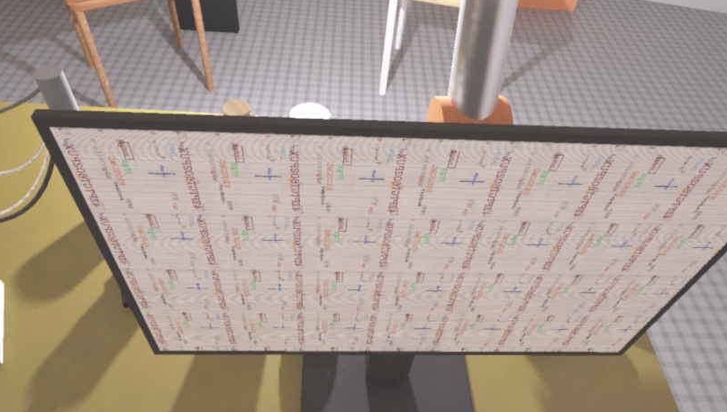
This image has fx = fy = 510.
The distance between the lens and the surface at (657,251) is 45.3 cm.
Seen from the camera, the surface at (243,134) lies at a depth of 33.6 cm.
The surface at (88,349) appears at a camera distance of 67.3 cm.
Between the surface at (75,389) and the surface at (165,330), the one more in the foreground is the surface at (165,330).
In camera coordinates, the surface at (463,371) has a depth of 68.2 cm.
The distance from the camera to the surface at (704,288) is 160.7 cm.
